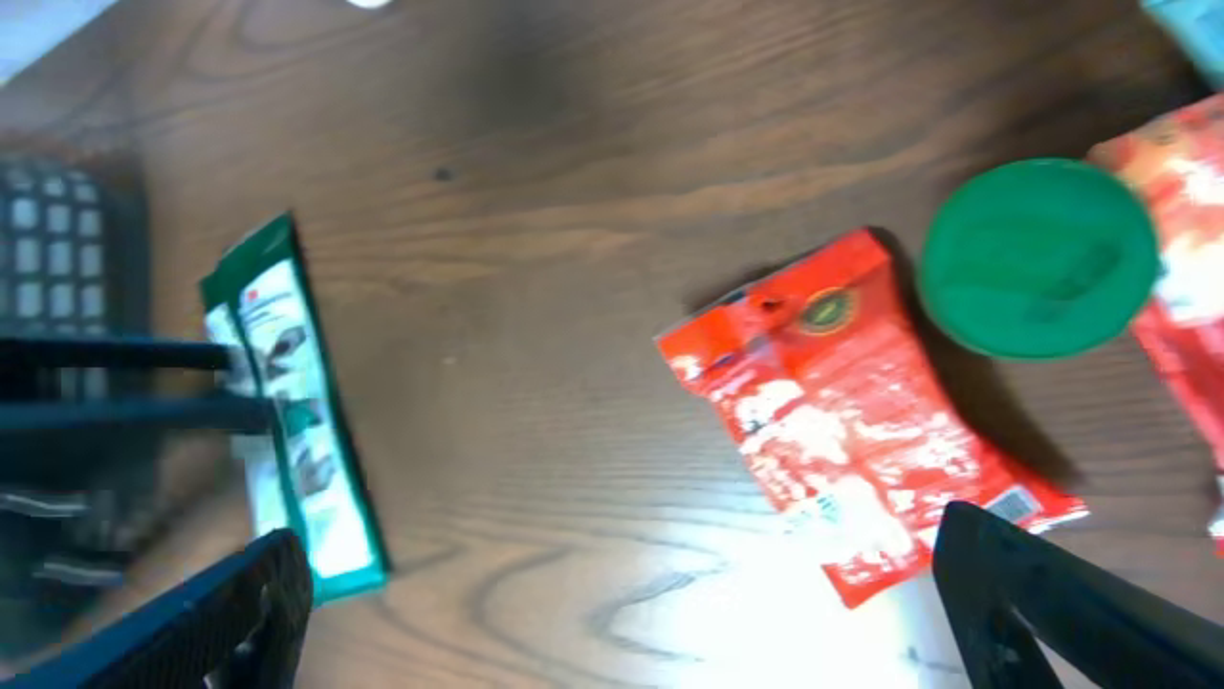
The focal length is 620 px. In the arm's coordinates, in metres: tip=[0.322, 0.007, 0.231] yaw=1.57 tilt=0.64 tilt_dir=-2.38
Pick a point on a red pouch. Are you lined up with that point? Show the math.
Red pouch: at (800, 355)
Where the gripper would land if it went straight down: (817, 428)
Gap right in the picture: about -0.008 m
Gap up in the picture: about 0.032 m
Picture right, in the arm's axes = (cos(yaw), sin(yaw)) = (cos(1.57), sin(1.57)) = (0.001, 1.000)
Picture up, in the arm's axes = (-sin(yaw), cos(yaw)) = (-1.000, 0.001)
Move = gap right * picture right + gap up * picture up = -0.008 * (0.001, 1.000) + 0.032 * (-1.000, 0.001) = (-0.032, -0.008) m
New position = tip + move = (0.322, 0.007) + (-0.032, -0.008) = (0.290, -0.001) m
Distance to move = sqrt((-0.032)^2 + (-0.008)^2) = 0.033 m
Lined up (within 0.02 m)? 0.033 >= 0.02, so no
